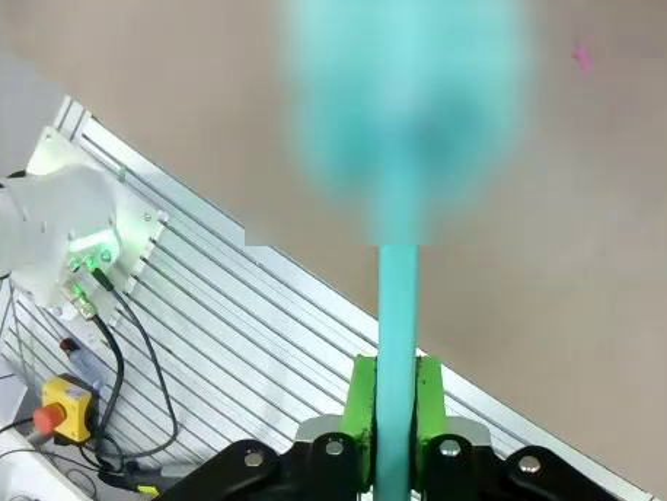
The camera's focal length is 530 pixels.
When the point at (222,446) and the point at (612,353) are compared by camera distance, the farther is the point at (222,446).
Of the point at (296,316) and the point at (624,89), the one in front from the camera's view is the point at (624,89).
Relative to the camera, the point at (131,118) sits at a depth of 50.0 cm.
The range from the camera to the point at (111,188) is 66.2 cm.
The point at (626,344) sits 42.9 cm from the camera.
